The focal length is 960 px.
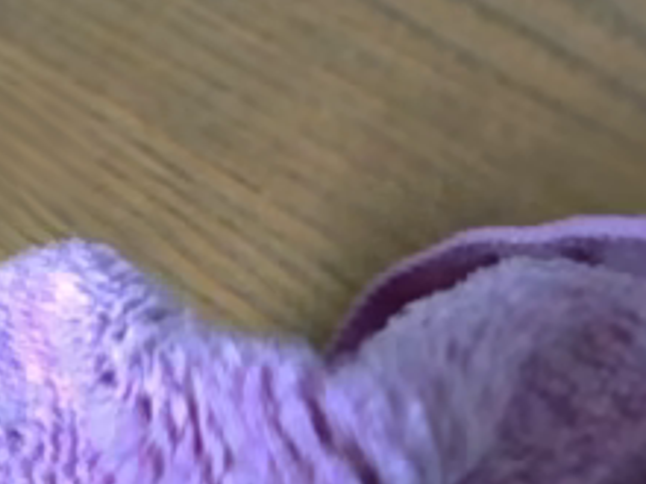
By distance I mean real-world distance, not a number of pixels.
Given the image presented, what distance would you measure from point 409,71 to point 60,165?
93mm

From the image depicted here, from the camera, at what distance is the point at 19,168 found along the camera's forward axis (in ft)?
0.815

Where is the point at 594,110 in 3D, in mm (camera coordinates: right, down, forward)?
(61, -30, 219)

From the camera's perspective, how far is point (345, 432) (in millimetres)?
82

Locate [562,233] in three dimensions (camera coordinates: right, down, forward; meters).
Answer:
(0.050, -0.002, 0.205)

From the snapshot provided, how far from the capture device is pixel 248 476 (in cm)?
8.0

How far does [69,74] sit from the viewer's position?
25.7cm

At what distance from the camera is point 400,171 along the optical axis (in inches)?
8.83

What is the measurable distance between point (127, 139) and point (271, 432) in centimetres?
17.4

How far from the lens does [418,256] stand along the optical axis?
0.213 meters

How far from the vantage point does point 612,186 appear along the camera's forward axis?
0.212 meters

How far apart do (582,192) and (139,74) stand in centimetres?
11.7

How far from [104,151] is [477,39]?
0.322 ft

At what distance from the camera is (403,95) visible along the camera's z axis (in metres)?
0.231

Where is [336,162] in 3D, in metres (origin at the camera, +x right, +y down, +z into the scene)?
(0.003, -0.019, 0.229)

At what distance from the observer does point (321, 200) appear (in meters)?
0.226
